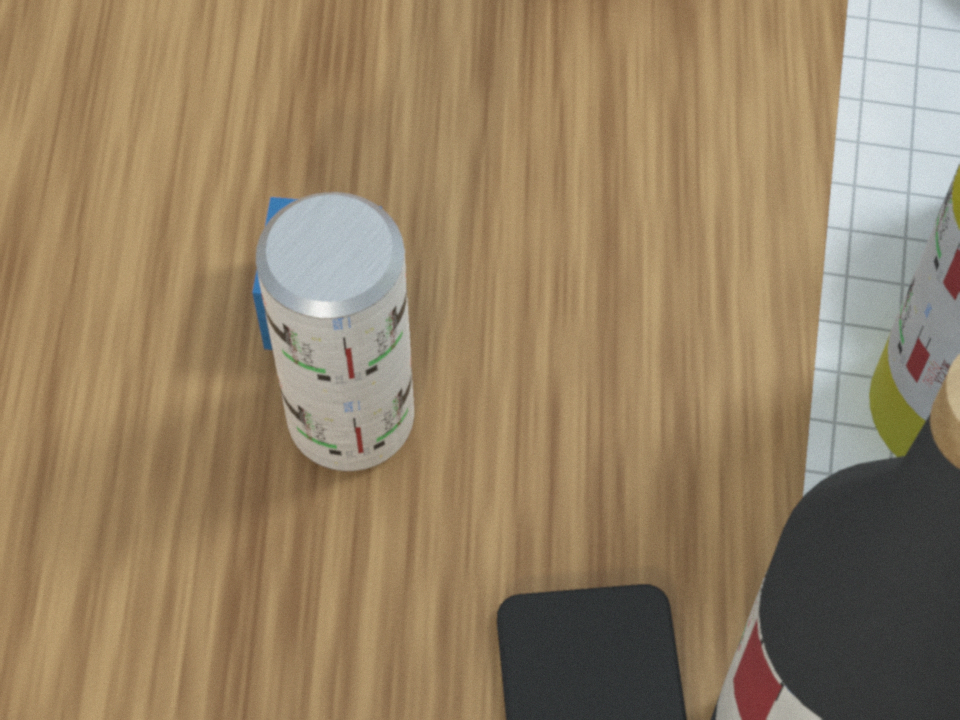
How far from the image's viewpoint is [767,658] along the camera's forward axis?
551mm

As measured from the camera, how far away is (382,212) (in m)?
0.650

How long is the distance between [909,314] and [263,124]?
1.027ft

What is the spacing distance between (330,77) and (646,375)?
0.696 feet

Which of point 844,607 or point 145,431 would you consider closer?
point 844,607

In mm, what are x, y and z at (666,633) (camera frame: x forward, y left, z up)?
(704, -73, -107)

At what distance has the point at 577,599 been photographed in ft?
2.330

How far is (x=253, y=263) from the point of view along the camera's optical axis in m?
0.794

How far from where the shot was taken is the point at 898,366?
713 millimetres

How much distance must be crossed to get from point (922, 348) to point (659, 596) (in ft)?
0.461

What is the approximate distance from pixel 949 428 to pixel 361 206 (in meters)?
0.280

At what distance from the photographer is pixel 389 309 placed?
64.7cm

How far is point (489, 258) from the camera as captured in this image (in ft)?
2.612

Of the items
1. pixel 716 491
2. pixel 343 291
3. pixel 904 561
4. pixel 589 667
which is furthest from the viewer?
pixel 716 491

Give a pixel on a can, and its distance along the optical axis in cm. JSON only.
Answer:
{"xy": [339, 327], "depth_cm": 63.7}

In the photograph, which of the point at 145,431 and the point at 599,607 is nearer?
the point at 599,607

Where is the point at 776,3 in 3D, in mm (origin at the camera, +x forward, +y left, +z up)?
(866, -143, 172)

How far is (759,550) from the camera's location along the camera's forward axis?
0.729 metres
